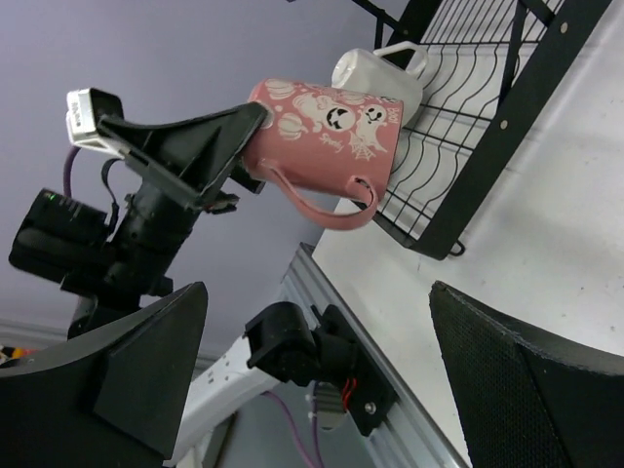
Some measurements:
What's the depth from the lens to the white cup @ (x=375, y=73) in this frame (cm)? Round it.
50 centimeters
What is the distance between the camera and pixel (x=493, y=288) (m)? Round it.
0.38 meters
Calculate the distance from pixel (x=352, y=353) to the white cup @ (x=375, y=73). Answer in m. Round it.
0.37 meters
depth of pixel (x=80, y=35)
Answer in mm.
513 millimeters
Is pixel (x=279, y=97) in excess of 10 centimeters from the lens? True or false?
True
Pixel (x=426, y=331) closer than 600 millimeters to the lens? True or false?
True
